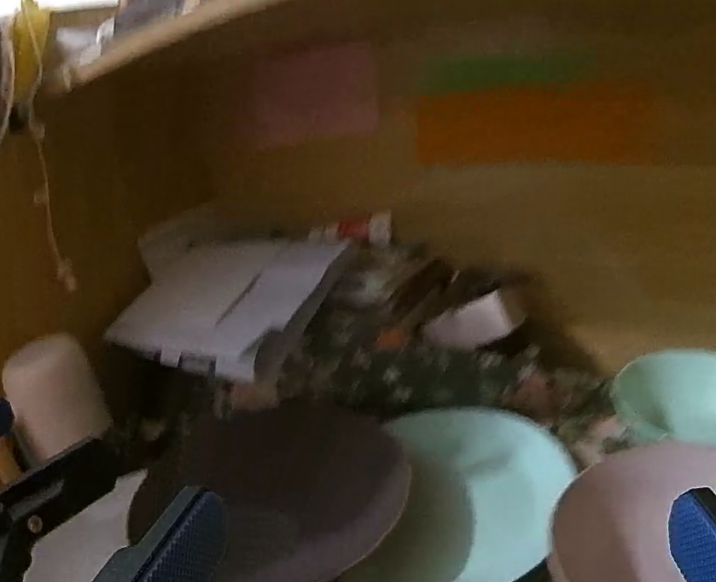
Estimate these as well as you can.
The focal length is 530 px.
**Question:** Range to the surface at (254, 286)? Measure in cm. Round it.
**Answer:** 42

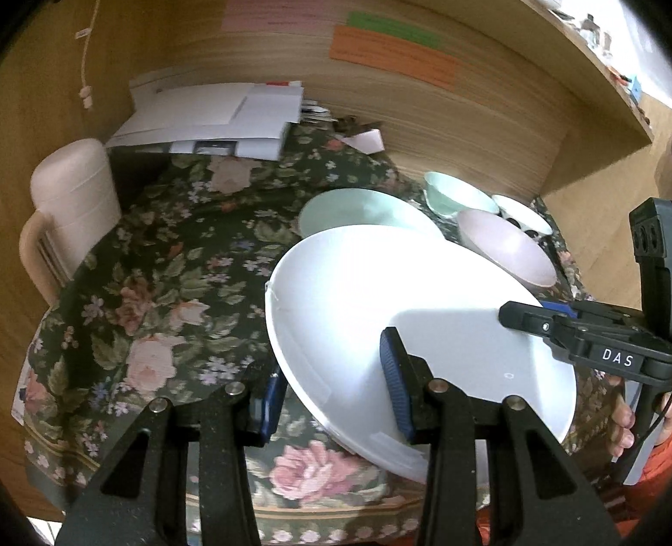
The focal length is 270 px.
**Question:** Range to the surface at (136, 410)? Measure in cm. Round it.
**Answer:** 13

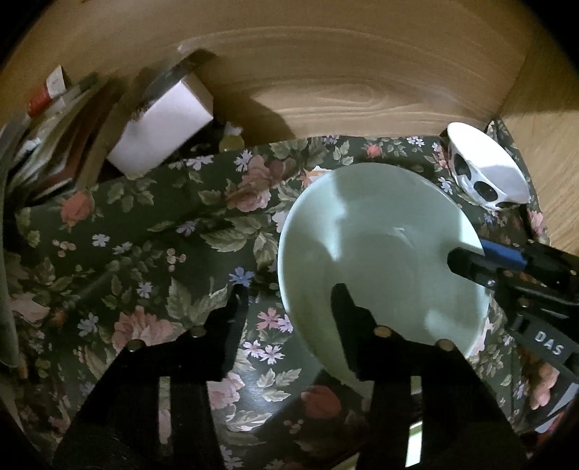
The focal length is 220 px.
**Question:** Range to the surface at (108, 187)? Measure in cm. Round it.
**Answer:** 8

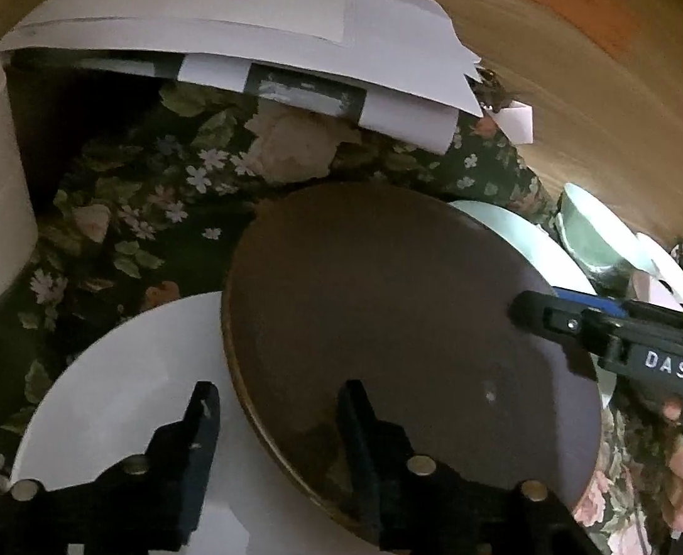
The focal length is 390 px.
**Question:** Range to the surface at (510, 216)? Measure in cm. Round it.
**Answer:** 30

